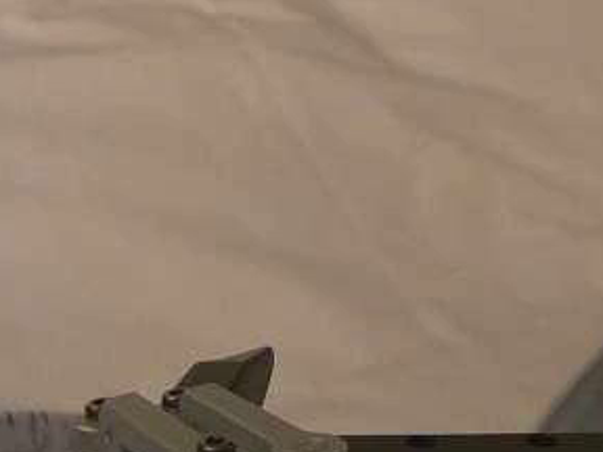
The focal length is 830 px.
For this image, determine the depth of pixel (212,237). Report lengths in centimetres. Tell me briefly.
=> Estimated at 36.7 cm.
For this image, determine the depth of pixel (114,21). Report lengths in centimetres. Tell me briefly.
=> Estimated at 49.0 cm.
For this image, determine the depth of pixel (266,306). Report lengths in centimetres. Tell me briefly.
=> Estimated at 34.4 cm.
